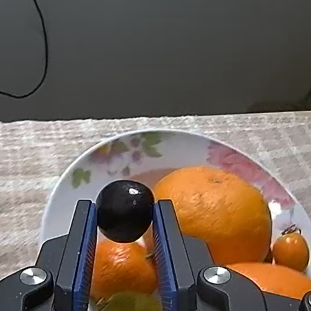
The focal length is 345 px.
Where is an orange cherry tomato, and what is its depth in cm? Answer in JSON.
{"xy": [291, 249], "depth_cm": 18.3}
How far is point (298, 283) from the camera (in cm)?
11.7
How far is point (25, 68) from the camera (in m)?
0.532
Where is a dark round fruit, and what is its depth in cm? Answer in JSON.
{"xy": [125, 210], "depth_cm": 12.0}
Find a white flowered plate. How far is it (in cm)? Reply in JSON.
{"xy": [115, 157], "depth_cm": 21.6}
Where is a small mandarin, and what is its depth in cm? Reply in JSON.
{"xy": [123, 269], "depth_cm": 14.9}
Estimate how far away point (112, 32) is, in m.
0.544
